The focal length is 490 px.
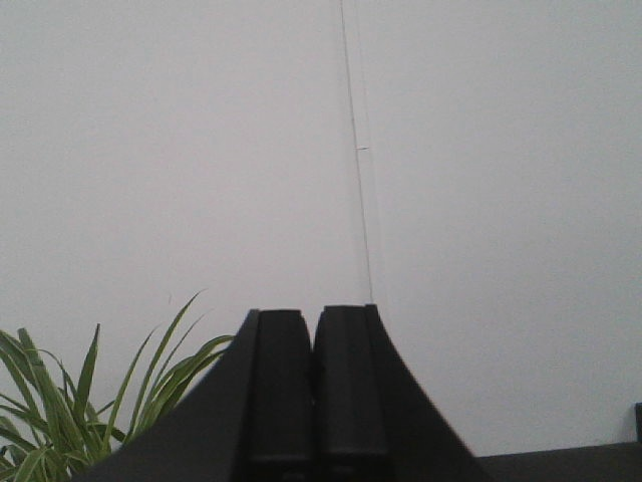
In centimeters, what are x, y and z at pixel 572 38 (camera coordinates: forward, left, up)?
(92.1, -48.5, 33.5)

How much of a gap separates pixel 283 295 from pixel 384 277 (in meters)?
0.19

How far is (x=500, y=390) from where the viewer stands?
2.951 ft

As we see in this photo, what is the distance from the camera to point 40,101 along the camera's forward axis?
0.90 metres

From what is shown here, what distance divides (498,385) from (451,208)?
0.33m

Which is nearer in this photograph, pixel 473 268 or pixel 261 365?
pixel 261 365

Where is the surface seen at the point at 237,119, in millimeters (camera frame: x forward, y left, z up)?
(905, 133, 182)

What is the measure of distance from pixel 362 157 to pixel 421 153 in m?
0.11

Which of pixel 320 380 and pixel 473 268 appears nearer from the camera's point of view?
pixel 320 380

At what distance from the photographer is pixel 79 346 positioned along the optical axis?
35.04 inches

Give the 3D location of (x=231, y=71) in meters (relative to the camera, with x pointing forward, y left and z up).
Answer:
(0.907, 0.144, 0.271)

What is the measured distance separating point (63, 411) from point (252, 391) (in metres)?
0.52

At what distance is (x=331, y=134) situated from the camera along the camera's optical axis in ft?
2.98

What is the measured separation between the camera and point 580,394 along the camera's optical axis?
35.50 inches

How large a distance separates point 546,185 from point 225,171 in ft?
1.93

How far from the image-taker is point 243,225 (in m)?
0.90

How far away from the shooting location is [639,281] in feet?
2.98

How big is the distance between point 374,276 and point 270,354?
815 millimetres

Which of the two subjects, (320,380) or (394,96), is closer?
(320,380)

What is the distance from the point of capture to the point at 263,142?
905mm

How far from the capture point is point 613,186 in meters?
0.91
